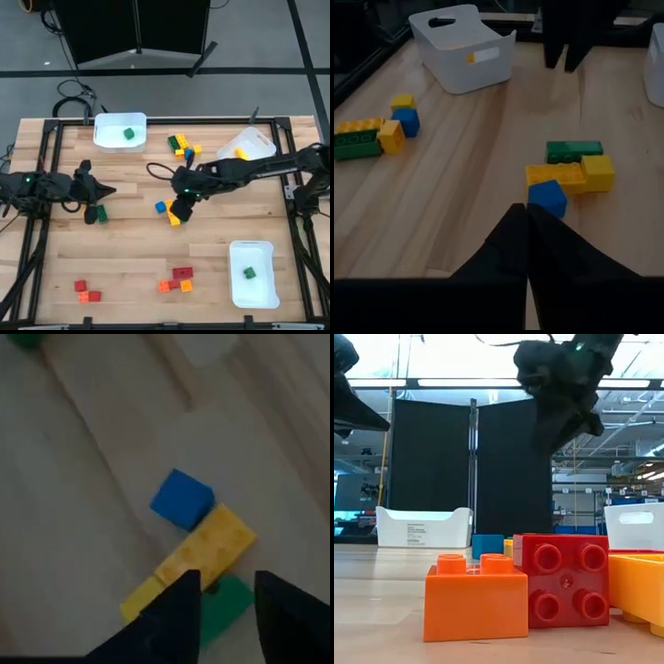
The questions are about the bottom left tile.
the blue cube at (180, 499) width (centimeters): 3.5
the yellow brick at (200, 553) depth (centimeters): 22.0
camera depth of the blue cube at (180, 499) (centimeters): 21.8
